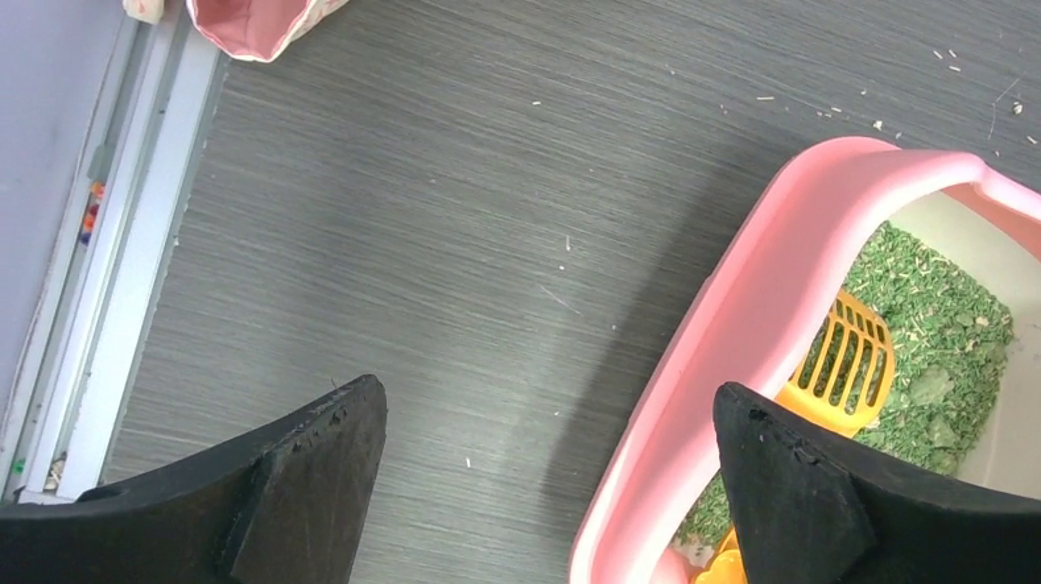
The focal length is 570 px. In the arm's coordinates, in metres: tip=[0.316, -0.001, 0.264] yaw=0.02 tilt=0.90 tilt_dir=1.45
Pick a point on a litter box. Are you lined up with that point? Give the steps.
Litter box: at (855, 183)
Where the gripper would land if lowered vertically: (494, 350)
Offset right in the image ~ 0.177 m
Offset up in the image ~ 0.088 m
Image right, in the arm's axes = (cos(yaw), sin(yaw)) = (cos(0.02), sin(0.02)) = (1.000, 0.020)
Image up, in the arm's axes = (-sin(yaw), cos(yaw)) = (-0.020, 1.000)
Move = offset right * image right + offset up * image up = 0.177 * (1.000, 0.020) + 0.088 * (-0.020, 1.000) = (0.175, 0.092) m
Goal = tip + move = (0.316, -0.001) + (0.175, 0.092) = (0.491, 0.091) m
Distance to move = sqrt(0.175**2 + 0.092**2) = 0.198 m
Lined up (within 0.02 m)? 0.198 >= 0.02, so no
